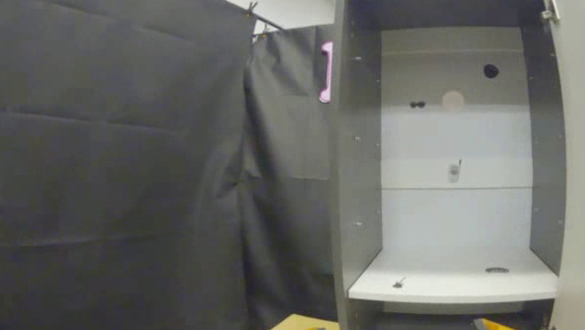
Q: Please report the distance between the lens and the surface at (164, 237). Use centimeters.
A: 83.1 centimeters
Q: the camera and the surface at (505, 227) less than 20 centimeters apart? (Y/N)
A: N
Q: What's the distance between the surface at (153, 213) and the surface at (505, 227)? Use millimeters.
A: 848 millimeters
